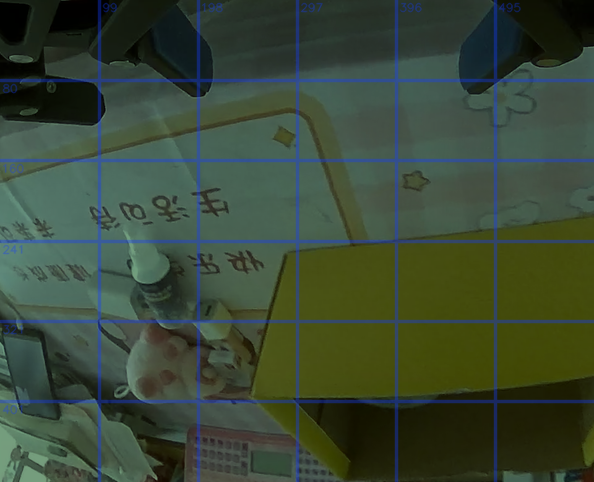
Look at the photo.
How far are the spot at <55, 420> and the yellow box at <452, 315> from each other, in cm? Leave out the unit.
66.6
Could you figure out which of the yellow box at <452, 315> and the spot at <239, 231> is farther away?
spot at <239, 231>
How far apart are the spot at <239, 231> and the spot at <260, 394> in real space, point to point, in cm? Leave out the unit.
12.7
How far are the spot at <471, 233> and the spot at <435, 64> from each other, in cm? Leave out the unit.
12.7
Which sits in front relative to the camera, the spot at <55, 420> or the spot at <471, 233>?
spot at <471, 233>
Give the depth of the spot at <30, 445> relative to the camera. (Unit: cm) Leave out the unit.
69.9
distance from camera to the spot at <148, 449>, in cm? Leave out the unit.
80.2
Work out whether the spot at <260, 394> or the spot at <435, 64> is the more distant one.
spot at <260, 394>
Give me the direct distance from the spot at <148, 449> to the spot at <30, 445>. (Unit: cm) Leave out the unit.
23.3
